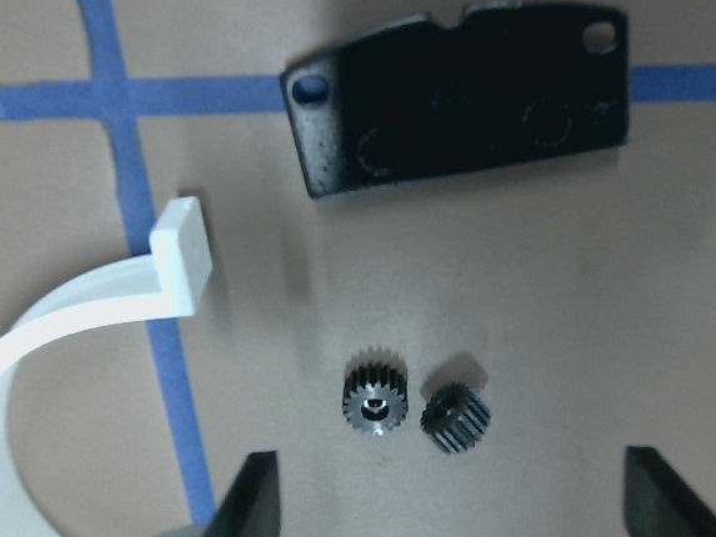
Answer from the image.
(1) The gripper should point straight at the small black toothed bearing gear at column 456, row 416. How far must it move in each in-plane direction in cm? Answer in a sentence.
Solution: Lining the jaws up with the small black toothed bearing gear at column 456, row 416 requires a translation of 0.5 centimeters to the right and 0.1 centimeters up.
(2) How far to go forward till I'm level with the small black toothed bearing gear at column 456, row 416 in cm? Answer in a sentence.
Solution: To be level with the small black toothed bearing gear at column 456, row 416, the gripper must still advance 3.1 centimeters.
